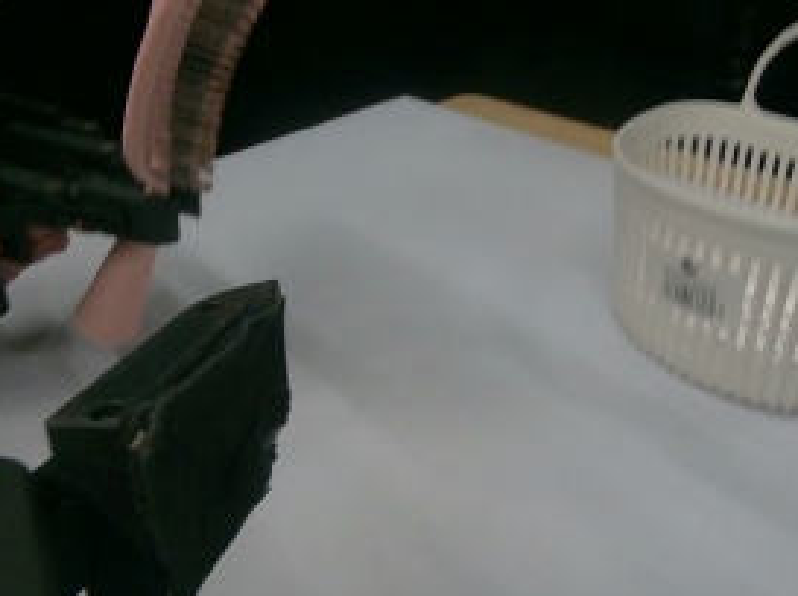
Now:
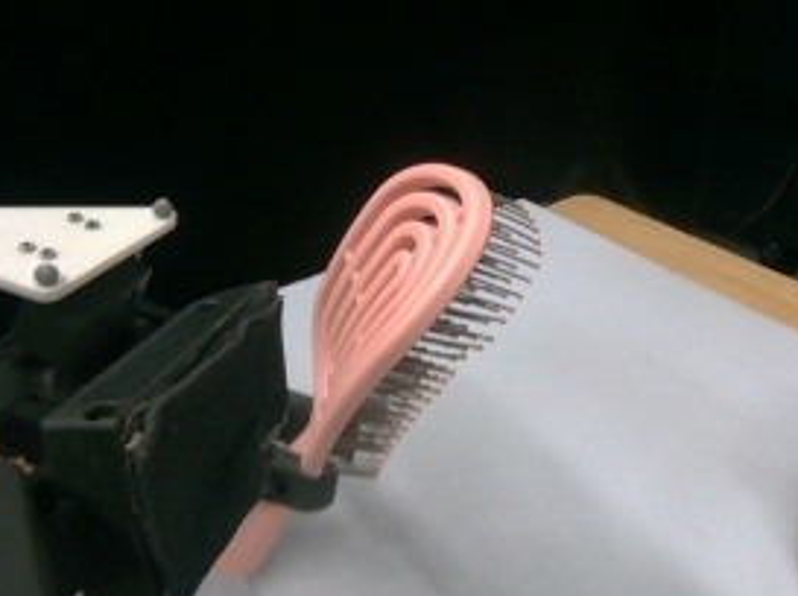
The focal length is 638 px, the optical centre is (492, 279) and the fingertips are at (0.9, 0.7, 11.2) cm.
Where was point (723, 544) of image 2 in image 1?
[552, 305]
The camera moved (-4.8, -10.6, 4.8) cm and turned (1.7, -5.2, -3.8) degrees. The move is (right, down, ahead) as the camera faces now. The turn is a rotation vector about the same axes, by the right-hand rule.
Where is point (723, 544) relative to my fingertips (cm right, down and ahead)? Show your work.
Same point in image 1: (552, 305)
Lens distortion: small
With the camera's turn undone = (552, 305) rotated by (-1.7, 5.2, 3.8) degrees = (609, 330)
Parallax in y = 330 - 544 = -214 px
Pixels from centre = 330 - 279 = 51 px
Depth = (focal length · move down - pixels from centre · move ahead) / parallax = (638 · (-10.6) - 51 · 4.8) / (-214) = (-6762.8 - 244.8) / (-214) = -7007.6 / (-214) = 32.7 cm
Right of the camera = (x - centre x) · depth / focal length = (723 - 492) · 32.7 / 638 = 11.8 cm
Down from the camera = (y - centre y) · depth / focal length = (544 - 279) · 32.7 / 638 = 13.6 cm
Offset = (right, down, depth) - fingertips = (11.8, 13.6, 32.7) - (0.9, 0.7, 11.2) = (10.9, 12.9, 21.5) cm
Between the fingers? no
